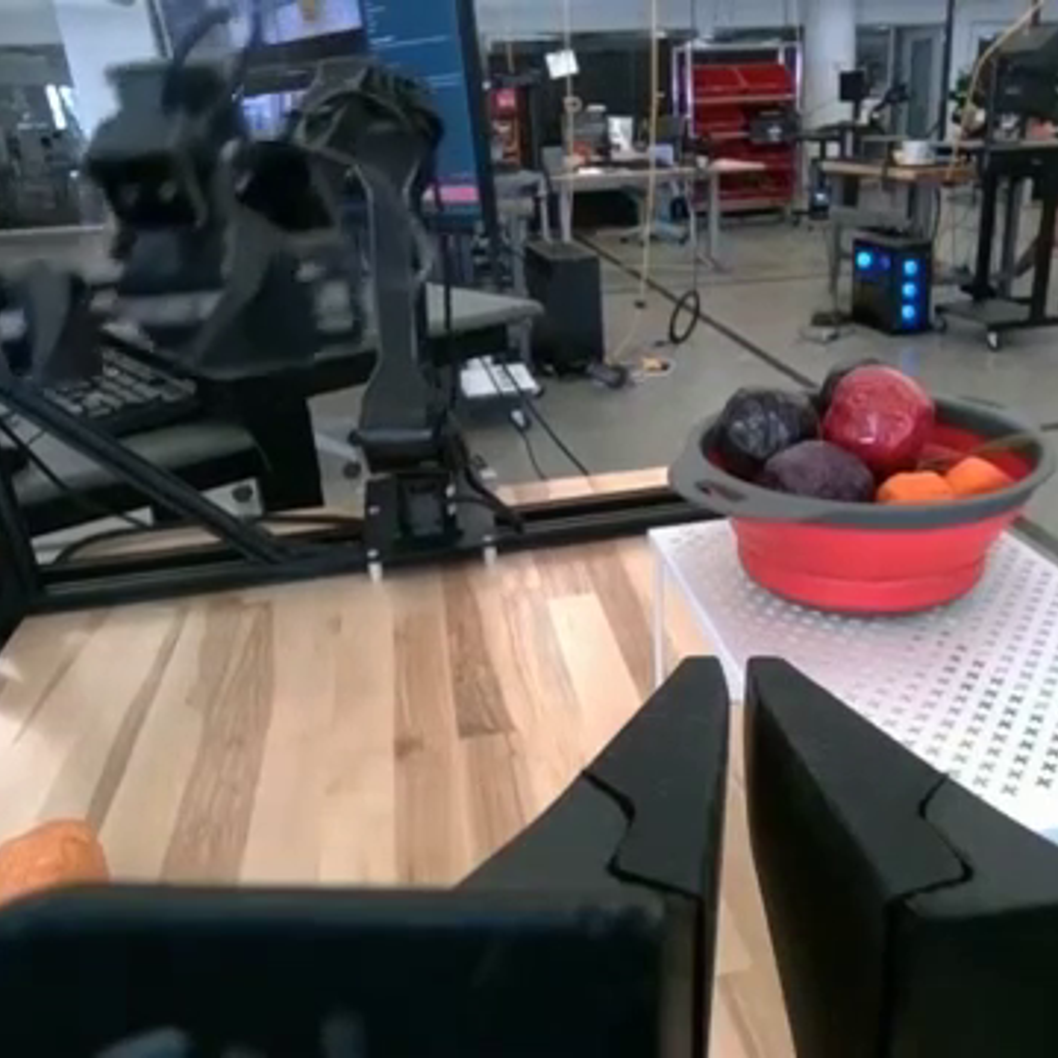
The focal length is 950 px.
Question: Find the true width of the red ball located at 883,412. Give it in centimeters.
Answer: 5.8 centimeters

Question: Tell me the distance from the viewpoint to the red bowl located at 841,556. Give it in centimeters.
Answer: 47.9 centimeters

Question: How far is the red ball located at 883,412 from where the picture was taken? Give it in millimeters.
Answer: 513 millimeters

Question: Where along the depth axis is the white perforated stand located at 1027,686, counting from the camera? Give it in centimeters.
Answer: 45.2 centimeters

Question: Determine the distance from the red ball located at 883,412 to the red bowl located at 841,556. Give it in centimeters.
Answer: 8.9 centimeters

